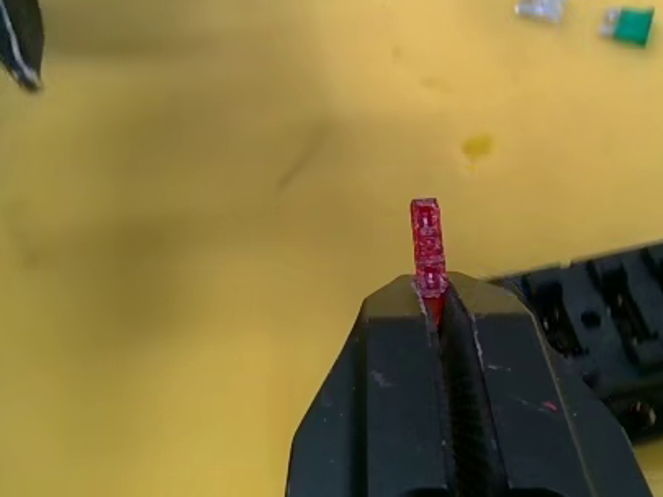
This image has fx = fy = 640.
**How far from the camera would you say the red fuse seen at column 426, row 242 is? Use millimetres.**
103mm.

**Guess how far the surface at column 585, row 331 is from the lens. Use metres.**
0.149m.

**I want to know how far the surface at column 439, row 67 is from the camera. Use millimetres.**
231mm.

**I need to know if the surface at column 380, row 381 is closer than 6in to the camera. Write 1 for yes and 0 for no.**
1

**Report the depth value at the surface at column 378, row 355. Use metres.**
0.072m.

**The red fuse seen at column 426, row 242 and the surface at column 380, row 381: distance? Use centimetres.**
3.9cm.

